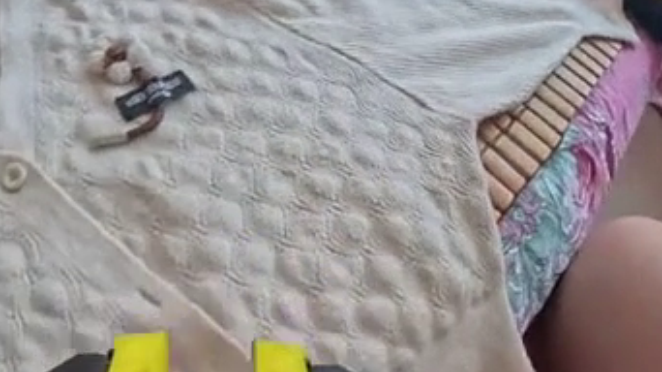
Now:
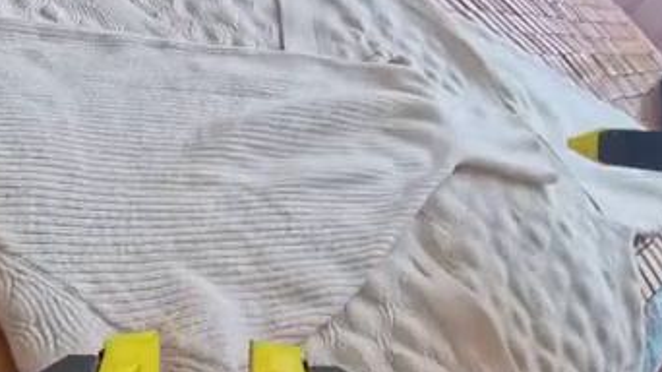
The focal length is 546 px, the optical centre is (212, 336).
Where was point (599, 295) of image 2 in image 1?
[413, 223]
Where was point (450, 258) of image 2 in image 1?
[183, 266]
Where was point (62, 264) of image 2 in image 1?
out of view
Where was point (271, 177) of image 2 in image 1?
out of view
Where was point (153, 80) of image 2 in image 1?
out of view
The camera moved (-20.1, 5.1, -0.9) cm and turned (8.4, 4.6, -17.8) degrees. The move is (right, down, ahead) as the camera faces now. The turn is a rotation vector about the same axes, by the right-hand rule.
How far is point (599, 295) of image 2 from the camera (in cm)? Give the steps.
In image 1: (413, 223)
Lens distortion: too large to triangulate
Depth: about 38.7 cm
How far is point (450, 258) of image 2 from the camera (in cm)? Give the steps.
In image 1: (183, 266)
Lens distortion: too large to triangulate
Depth: about 35.0 cm
